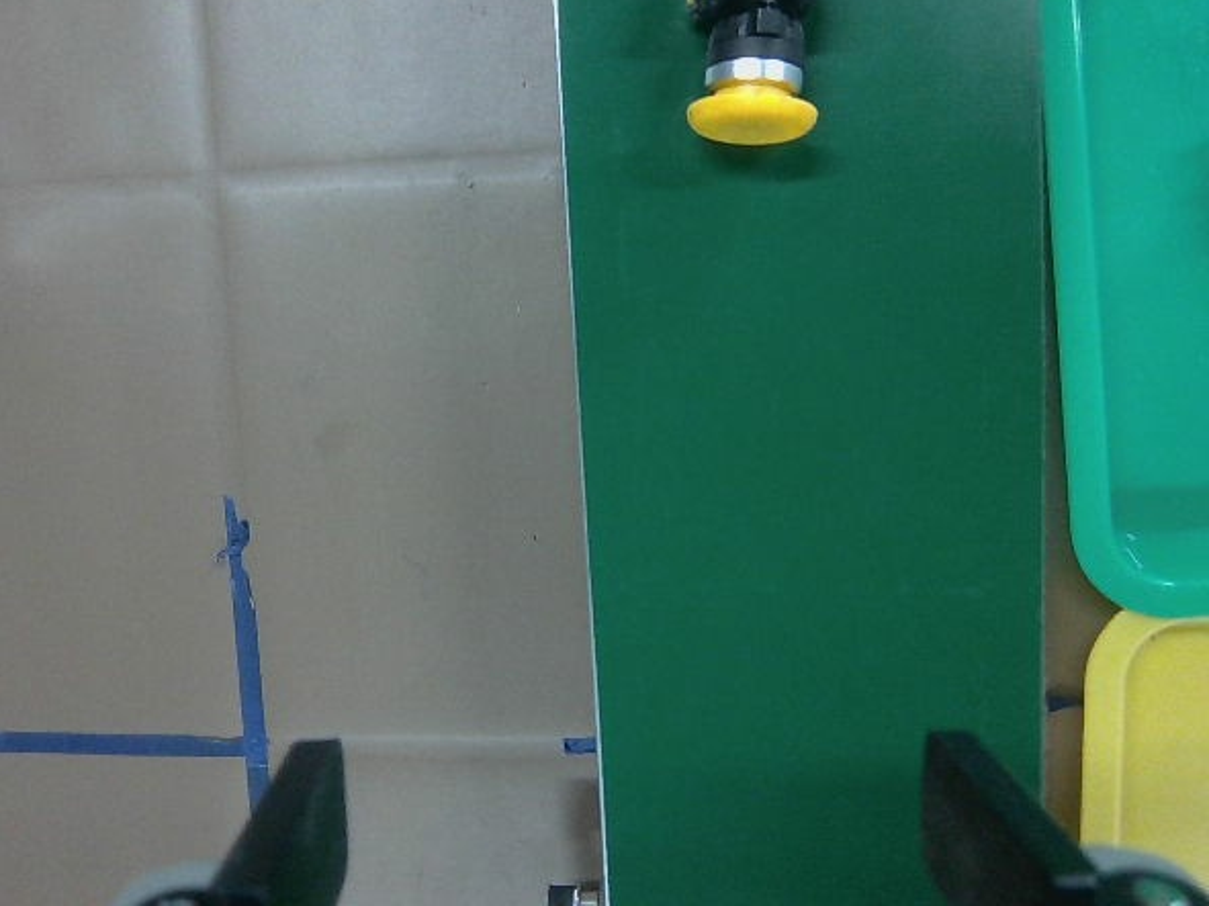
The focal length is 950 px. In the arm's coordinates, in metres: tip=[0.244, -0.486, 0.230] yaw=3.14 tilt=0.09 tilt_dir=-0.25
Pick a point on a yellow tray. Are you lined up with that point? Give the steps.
Yellow tray: pixel (1148, 671)
Spot straight below the gripper: (639, 555)
Offset right in the image ~ 0.199 m
Offset up in the image ~ -0.063 m
Image right, in the arm's axes = (cos(yaw), sin(yaw)) = (cos(3.14), sin(3.14)) = (-1.000, 0.002)
Image up, in the arm's axes = (-sin(yaw), cos(yaw)) = (-0.002, -1.000)
Move = offset right * image right + offset up * image up = 0.199 * (-1.000, 0.002) + (-0.063) * (-0.002, -1.000) = (-0.199, 0.063) m
Target = tip + move = (0.244, -0.486) + (-0.199, 0.063) = (0.045, -0.423) m
Distance to move = sqrt((-0.199)**2 + 0.063**2) = 0.209 m
Lined up (within 0.02 m)? 0.209 >= 0.02, so no
